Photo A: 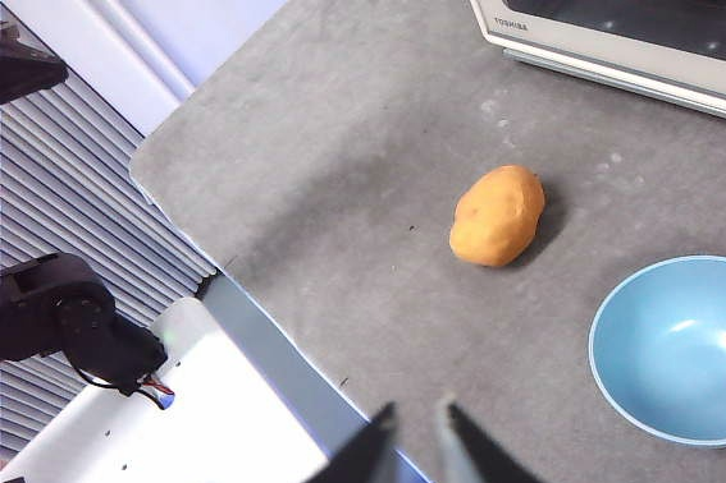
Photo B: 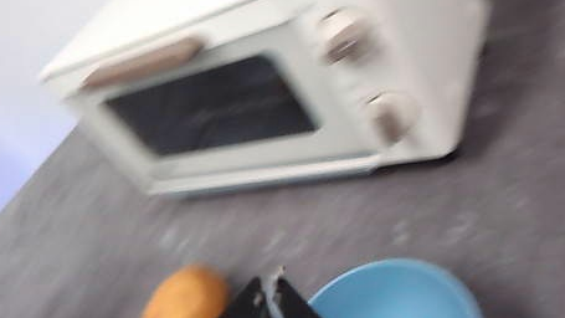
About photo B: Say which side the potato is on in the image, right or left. left
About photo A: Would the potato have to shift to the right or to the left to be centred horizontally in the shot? left
